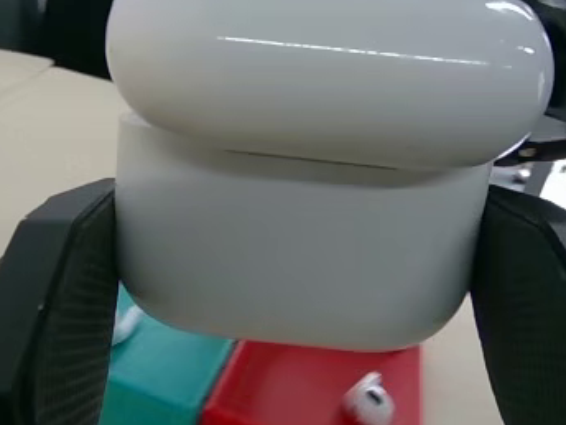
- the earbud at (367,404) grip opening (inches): 0.8
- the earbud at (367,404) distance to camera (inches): 10.9
